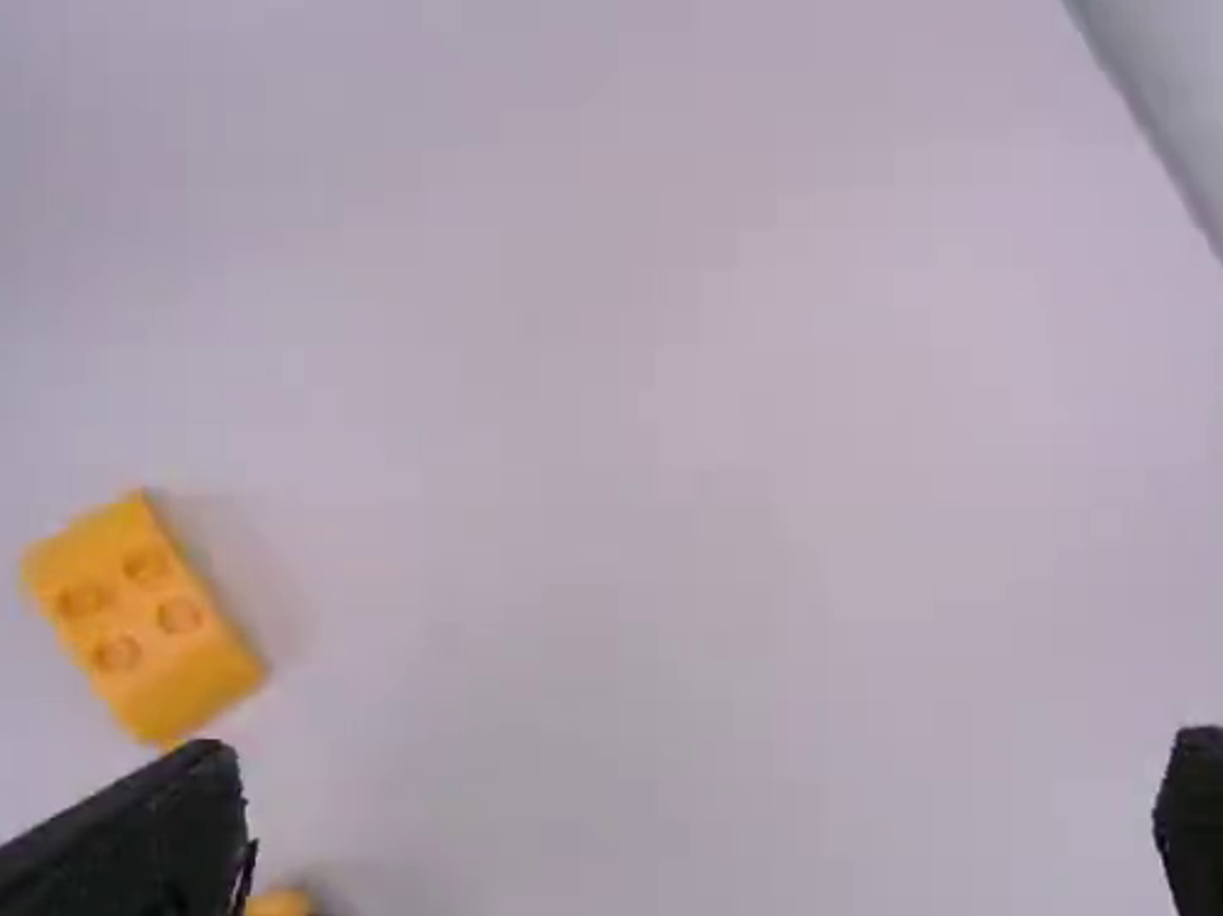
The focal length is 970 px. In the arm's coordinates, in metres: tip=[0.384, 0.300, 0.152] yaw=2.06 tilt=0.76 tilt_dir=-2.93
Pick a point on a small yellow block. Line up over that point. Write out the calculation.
Small yellow block: at (153, 617)
Spot straight below the gripper: (545, 738)
Gap right in the image: about -0.099 m
Gap up in the image: about 0.030 m
Image right, in the arm's axes = (cos(yaw), sin(yaw)) = (cos(2.06), sin(2.06)) = (-0.470, 0.883)
Image up, in the arm's axes = (-sin(yaw), cos(yaw)) = (-0.883, -0.470)
Move = gap right * image right + gap up * image up = -0.099 * (-0.470, 0.883) + 0.030 * (-0.883, -0.470) = (0.020, -0.102) m
Target = tip + move = (0.384, 0.300) + (0.020, -0.102) = (0.404, 0.198) m
Length of the move = sqrt(0.020^2 + (-0.102)^2) = 0.104 m
Lined up before moving (within 0.02 m)? 0.104 >= 0.02, so no
